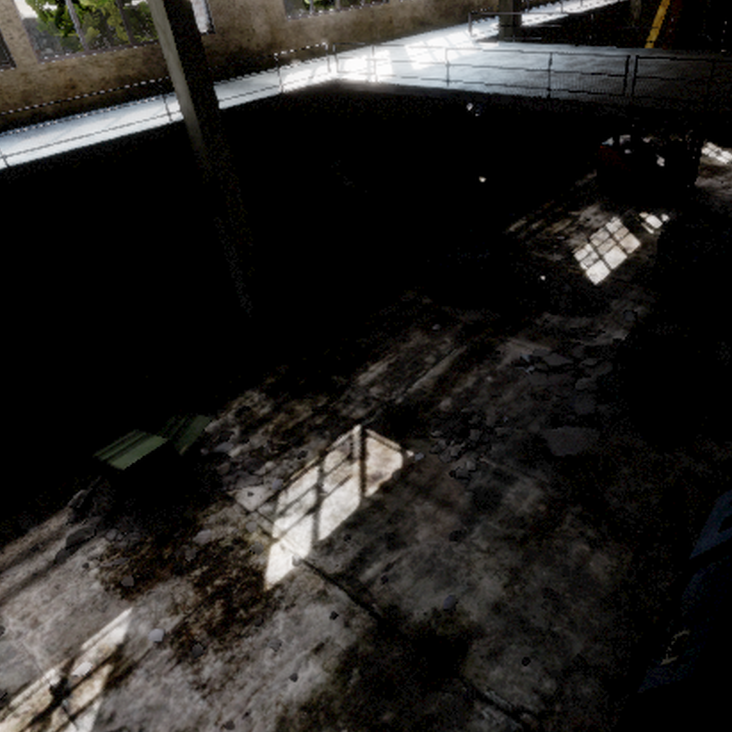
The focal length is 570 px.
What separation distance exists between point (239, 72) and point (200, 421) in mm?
8904

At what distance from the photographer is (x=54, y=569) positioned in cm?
807

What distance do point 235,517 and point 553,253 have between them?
9.54 metres

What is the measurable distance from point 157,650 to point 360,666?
2380 millimetres

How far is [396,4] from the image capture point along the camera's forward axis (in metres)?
16.1

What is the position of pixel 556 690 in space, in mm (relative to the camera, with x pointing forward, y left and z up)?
(5699, -2003, -3369)

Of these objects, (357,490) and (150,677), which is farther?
(357,490)

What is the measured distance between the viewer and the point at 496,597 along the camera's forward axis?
6.63m

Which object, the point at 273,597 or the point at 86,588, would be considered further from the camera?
the point at 86,588

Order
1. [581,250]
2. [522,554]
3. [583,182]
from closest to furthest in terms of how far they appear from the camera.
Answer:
[522,554], [581,250], [583,182]

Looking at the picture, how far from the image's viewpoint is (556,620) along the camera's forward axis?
6273 millimetres

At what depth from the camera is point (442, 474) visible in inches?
327

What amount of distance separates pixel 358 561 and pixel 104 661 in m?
3.02

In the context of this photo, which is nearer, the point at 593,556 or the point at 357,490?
the point at 593,556

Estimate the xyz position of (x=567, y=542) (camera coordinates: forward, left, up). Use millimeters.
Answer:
(7052, -2619, -2274)

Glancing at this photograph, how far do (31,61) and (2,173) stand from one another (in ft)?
10.5

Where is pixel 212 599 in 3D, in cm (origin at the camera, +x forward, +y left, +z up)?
(729, 182, -287)

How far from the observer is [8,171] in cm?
914

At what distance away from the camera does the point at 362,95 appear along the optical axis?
644 inches

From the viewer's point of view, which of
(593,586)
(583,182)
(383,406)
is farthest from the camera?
(583,182)

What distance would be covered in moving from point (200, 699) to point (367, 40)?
52.0ft

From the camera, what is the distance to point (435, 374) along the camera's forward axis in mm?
10243

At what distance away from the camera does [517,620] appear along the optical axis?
6360mm
